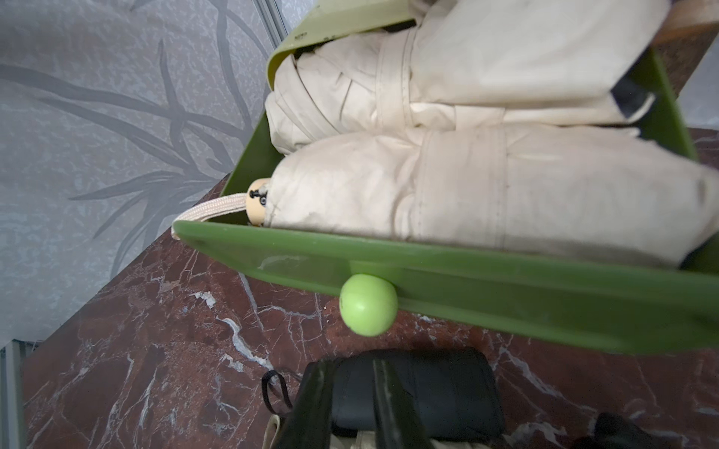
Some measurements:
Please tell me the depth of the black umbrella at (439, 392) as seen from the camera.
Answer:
17.8 cm from the camera.
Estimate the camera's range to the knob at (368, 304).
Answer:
I'd estimate 9.4 cm.
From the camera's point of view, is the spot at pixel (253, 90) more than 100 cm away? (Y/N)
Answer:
N
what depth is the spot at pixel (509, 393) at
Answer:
Roughly 20.5 cm from the viewpoint.
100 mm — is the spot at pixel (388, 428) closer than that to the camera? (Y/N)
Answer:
Y
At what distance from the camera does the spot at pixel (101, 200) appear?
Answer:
The camera is 45.8 cm from the spot at pixel (101, 200).
